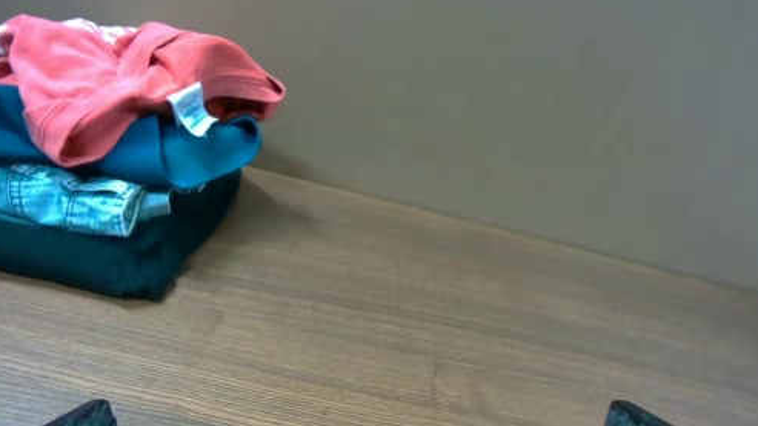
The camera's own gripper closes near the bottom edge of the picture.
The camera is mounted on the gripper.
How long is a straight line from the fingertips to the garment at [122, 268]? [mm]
about 311 mm
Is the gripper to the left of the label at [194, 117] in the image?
no
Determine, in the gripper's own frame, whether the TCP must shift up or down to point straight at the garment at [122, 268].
down
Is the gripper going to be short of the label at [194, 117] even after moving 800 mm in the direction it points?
no
